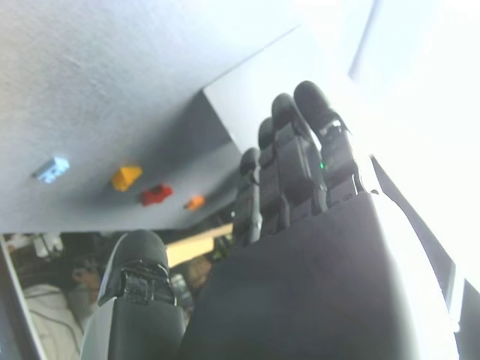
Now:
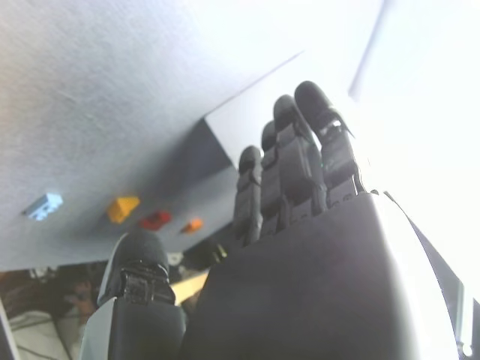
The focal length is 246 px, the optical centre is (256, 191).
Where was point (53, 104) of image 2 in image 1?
[59, 68]
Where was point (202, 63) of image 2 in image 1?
[199, 33]
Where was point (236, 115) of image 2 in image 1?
[233, 87]
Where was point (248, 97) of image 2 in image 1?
[245, 69]
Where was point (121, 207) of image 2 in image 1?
[125, 176]
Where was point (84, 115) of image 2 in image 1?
[88, 80]
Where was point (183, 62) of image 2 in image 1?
[180, 31]
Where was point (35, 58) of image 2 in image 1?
[42, 23]
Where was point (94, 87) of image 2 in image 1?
[96, 53]
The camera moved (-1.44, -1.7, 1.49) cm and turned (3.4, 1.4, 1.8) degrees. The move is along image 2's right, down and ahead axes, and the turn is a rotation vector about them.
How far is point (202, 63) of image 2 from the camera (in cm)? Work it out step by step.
Same point in image 1: (199, 33)
Lens distortion: small
Without the rotation = (199, 33) rotated by (-3.4, -1.4, -1.8) degrees = (190, 54)
Shift in x = 190 - 202 = -12 px
Pixels from centre = 190 - 256 = -66 px
Depth = (focal length × move right - pixels from centre × move ahead) / shift = (246 × (-1.44) - (-66) × 1.49) / (-12) = (-354.24 - (-98.34)) / (-12) = -255.9 / (-12) = 21.3 cm
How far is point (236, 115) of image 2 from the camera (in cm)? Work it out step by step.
Same point in image 1: (233, 87)
Lens distortion: small
Without the rotation = (233, 87) rotated by (-3.4, -1.4, -1.8) degrees = (225, 104)
Shift in x = 225 - 236 = -11 px
Pixels from centre = 225 - 256 = -31 px
Depth = (focal length × move right - pixels from centre × move ahead) / shift = (246 × (-1.44) - (-31) × 1.49) / (-11) = (-354.24 - (-46.19)) / (-11) = -308.05 / (-11) = 28.0 cm
